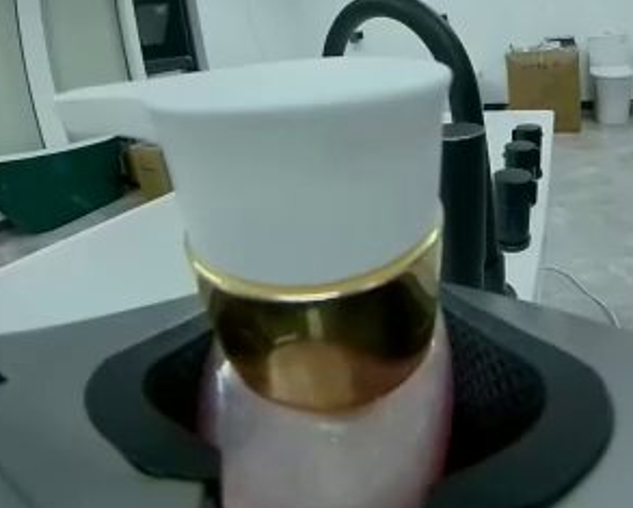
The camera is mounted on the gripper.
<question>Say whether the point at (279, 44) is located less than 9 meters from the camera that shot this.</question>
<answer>Yep.</answer>
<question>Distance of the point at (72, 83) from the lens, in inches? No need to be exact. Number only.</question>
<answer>96</answer>
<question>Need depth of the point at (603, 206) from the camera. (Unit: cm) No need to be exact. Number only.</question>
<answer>114</answer>
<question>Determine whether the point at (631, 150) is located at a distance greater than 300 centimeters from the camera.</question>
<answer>Nope.</answer>
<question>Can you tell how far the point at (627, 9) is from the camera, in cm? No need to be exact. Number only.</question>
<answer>148</answer>
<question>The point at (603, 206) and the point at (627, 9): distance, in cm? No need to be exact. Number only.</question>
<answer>221</answer>
